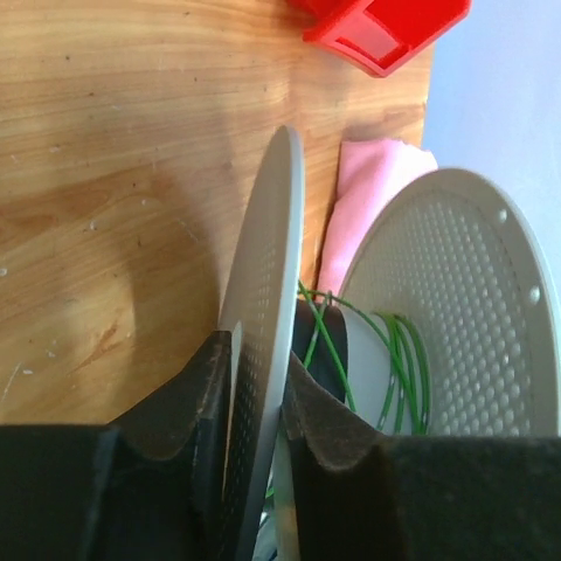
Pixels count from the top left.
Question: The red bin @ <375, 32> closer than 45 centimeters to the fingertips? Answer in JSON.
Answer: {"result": true}

